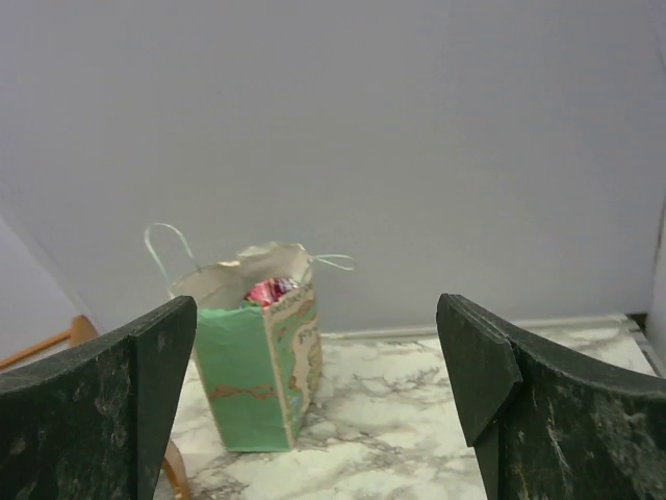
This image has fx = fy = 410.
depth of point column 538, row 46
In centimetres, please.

The camera is 52.4 centimetres from point column 538, row 46.

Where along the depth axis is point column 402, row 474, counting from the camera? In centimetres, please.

I'd estimate 55.6 centimetres.

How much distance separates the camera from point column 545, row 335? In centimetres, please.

Point column 545, row 335 sits about 70.9 centimetres away.

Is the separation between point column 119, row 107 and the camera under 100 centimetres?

Yep.

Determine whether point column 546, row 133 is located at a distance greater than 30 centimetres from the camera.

Yep.

